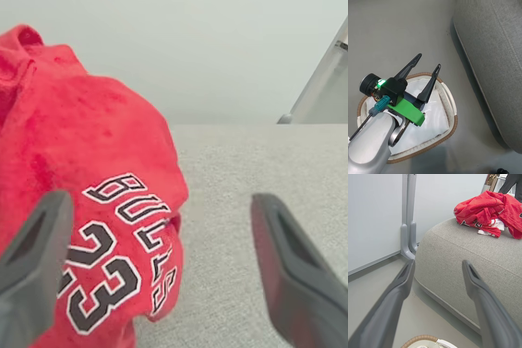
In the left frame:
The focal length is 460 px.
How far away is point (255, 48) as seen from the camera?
0.926 meters

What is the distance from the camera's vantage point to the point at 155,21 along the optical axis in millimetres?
752

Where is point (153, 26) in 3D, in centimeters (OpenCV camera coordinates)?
(-3.4, -23.8, 75.6)

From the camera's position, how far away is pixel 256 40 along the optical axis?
0.913m

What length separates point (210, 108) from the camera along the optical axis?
3.145ft

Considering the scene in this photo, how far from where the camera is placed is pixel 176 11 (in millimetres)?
765

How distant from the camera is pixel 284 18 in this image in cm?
92.3

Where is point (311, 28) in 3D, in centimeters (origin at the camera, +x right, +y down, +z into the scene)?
(28.5, -30.3, 99.0)

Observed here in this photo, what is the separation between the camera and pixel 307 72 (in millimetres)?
1075

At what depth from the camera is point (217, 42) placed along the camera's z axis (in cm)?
85.9

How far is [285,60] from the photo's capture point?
3.298ft

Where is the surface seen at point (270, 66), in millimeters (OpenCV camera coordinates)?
(201, -223, 987)
